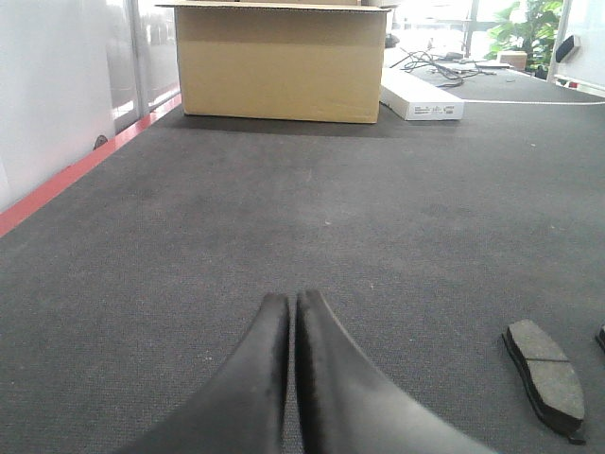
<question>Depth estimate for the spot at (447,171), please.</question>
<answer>30.9 in</answer>
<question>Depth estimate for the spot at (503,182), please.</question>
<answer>29.2 in</answer>
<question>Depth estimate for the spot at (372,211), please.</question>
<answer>24.6 in</answer>
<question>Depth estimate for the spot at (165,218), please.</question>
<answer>23.3 in</answer>
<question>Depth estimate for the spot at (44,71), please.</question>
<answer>30.1 in</answer>
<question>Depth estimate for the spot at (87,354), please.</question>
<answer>14.3 in</answer>
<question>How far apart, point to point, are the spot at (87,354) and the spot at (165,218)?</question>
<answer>9.9 in</answer>
